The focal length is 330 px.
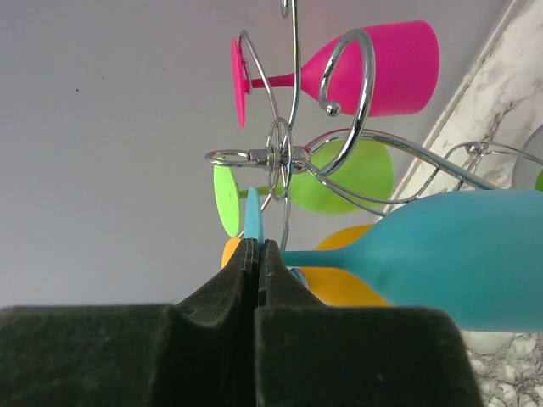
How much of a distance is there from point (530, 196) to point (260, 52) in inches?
12.23

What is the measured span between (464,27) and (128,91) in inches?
16.76

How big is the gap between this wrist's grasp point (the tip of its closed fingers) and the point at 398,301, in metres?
0.086

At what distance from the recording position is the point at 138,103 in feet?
1.246

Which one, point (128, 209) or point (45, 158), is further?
point (128, 209)

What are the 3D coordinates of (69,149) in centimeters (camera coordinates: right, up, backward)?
(-24.7, 6.8, -39.7)

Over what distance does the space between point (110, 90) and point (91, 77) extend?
0.022 meters

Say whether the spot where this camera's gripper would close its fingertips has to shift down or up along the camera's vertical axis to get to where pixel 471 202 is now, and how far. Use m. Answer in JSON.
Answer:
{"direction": "up", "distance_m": 0.022}

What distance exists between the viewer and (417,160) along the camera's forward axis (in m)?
0.562

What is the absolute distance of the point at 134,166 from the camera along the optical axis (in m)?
0.438

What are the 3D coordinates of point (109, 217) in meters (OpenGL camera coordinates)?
(-0.244, -0.017, -0.491)

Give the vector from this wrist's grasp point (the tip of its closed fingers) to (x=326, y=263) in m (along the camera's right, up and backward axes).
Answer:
(0.034, -0.011, -0.031)

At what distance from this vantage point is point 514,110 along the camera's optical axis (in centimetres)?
39.7

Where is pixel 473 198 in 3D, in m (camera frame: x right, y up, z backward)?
(0.110, 0.004, -0.181)

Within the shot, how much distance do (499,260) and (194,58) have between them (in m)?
0.343

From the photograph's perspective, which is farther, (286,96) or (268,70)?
(286,96)

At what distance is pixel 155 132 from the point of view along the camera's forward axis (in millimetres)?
411

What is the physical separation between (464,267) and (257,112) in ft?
1.092

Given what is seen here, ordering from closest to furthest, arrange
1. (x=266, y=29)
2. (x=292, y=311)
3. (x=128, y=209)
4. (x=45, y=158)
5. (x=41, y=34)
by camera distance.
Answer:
(x=292, y=311), (x=41, y=34), (x=266, y=29), (x=45, y=158), (x=128, y=209)

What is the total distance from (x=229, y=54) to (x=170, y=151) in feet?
0.476

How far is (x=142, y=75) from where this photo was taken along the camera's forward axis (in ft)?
1.179

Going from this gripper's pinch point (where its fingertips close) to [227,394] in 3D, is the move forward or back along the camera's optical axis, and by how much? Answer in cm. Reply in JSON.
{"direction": "back", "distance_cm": 8.4}

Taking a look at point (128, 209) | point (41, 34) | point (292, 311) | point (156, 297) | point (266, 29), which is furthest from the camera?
point (156, 297)

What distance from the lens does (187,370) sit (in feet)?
0.139

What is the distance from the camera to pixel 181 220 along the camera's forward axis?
54.0cm

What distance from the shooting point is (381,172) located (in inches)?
13.46

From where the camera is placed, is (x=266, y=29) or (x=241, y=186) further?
(x=241, y=186)
